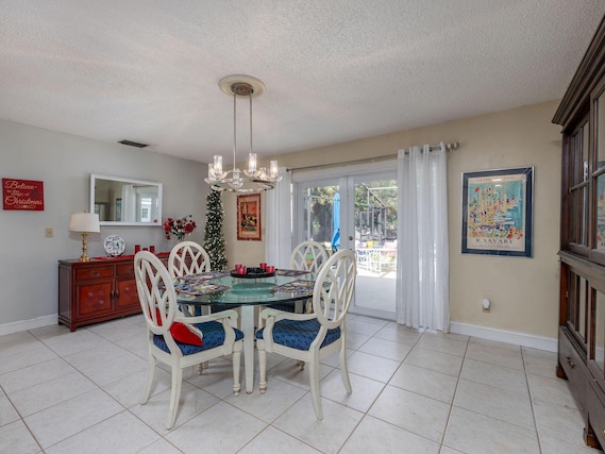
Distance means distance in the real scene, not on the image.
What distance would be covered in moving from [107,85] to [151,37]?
92 cm

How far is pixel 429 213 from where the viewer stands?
3563 millimetres

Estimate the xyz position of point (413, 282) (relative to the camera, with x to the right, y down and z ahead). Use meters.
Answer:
(1.32, 0.66, 3.65)

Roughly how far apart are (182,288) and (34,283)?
267cm

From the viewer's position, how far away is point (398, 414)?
6.54ft

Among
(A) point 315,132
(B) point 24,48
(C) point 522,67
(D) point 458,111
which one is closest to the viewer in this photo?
(B) point 24,48

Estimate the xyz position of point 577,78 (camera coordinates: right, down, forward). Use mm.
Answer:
(1658, -899, 1888)

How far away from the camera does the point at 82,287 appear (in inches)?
136

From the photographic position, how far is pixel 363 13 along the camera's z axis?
175 centimetres

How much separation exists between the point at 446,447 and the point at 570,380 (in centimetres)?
114

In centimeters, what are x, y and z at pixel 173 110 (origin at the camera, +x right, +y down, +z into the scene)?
(-134, -122, 305)

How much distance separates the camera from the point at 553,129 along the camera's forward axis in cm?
300

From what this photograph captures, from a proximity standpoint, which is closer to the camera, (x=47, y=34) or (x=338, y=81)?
(x=47, y=34)

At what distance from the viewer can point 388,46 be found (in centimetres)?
206

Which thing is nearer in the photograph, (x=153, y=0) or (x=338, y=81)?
(x=153, y=0)

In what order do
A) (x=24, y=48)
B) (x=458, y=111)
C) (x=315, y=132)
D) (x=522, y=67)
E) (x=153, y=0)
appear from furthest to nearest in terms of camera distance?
(x=315, y=132), (x=458, y=111), (x=522, y=67), (x=24, y=48), (x=153, y=0)

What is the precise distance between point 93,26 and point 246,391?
2.63 meters

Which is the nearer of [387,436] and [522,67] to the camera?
[387,436]

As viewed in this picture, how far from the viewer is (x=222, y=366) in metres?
2.60

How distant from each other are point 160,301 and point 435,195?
3075mm

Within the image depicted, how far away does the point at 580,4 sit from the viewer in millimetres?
1725

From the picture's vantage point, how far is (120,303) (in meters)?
3.82

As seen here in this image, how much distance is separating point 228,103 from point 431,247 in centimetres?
272
